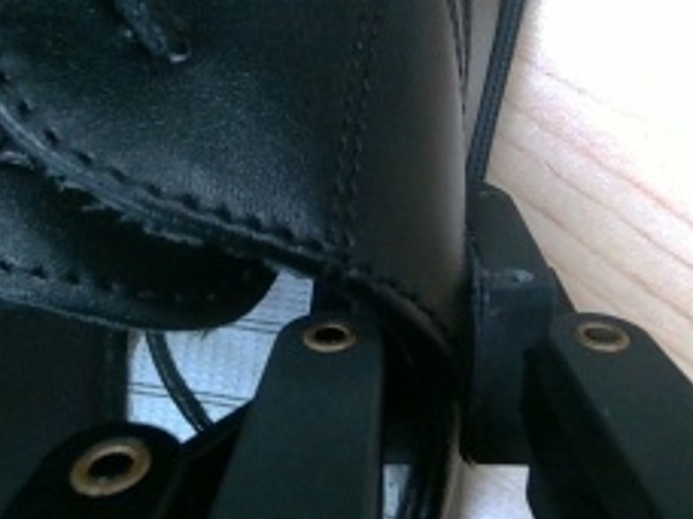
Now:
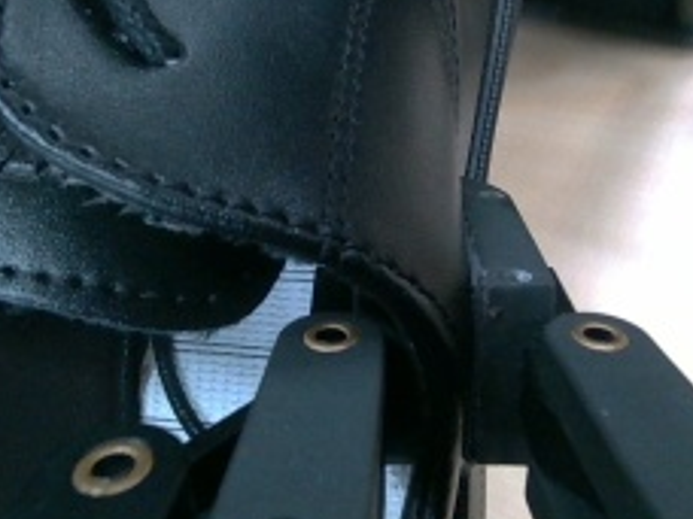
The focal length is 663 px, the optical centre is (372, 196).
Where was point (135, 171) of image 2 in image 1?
moved
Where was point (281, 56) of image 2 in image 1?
moved
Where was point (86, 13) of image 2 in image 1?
moved
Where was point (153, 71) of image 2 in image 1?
moved
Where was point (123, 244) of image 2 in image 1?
on the gripper
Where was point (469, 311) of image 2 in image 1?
on the gripper
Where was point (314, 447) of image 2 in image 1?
on the gripper
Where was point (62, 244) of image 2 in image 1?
moved
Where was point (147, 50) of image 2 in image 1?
moved
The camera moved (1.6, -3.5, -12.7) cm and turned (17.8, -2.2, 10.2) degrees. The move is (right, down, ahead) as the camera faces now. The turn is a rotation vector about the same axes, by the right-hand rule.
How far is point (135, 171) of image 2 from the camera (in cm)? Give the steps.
Same point in image 1: it moved, so can't triangulate
Estimated depth ≈ 6.9 cm
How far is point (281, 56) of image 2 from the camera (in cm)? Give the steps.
Same point in image 1: it moved, so can't triangulate
Estimated depth ≈ 8.0 cm
